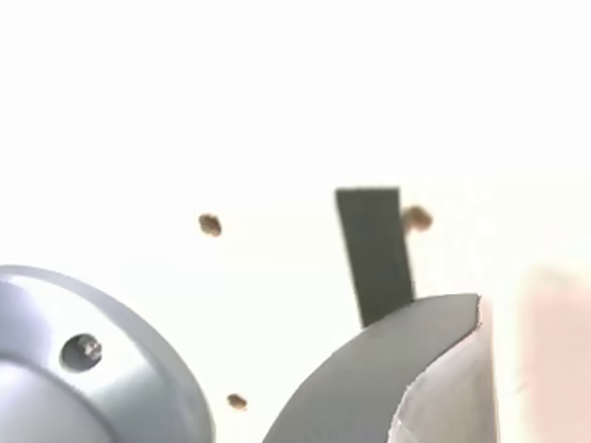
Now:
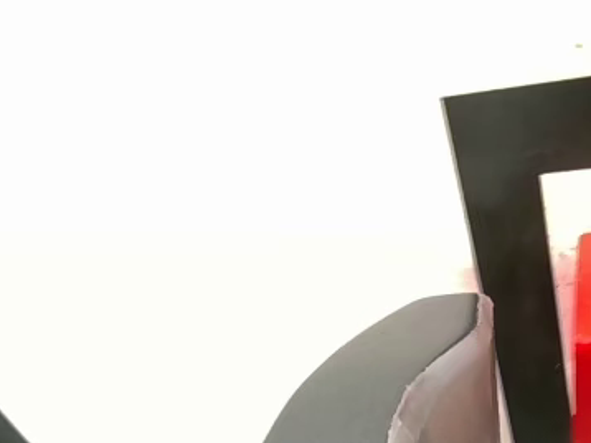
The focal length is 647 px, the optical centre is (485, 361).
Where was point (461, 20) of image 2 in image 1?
out of view
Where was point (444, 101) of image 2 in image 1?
out of view
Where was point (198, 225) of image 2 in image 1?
out of view
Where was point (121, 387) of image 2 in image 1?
out of view
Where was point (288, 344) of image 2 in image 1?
out of view
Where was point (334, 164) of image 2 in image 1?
out of view
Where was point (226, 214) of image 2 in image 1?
out of view
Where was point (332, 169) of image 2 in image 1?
out of view
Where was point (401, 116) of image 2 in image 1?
out of view
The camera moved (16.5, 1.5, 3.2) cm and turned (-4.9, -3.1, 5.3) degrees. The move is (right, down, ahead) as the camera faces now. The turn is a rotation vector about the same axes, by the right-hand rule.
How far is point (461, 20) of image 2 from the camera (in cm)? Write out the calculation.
Match in image 1: out of view, so can't triangulate
Estimated depth ≈ 11.9 cm
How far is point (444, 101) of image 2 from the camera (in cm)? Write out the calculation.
Match in image 1: out of view, so can't triangulate
Estimated depth ≈ 12.9 cm
